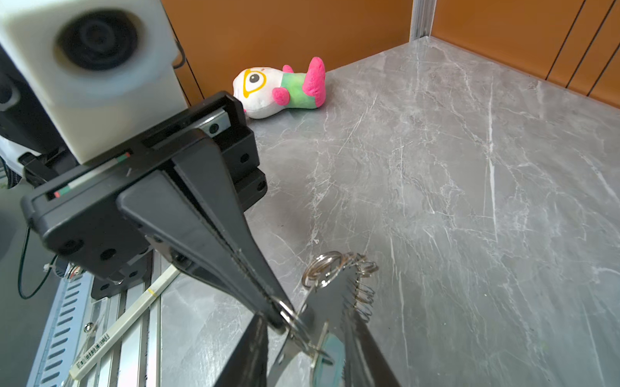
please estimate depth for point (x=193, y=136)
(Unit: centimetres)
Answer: 11.7
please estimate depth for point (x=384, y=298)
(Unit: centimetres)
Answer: 27.9
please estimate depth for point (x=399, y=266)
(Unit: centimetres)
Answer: 29.8
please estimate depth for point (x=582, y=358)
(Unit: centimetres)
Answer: 22.8
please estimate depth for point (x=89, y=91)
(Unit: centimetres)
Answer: 6.9
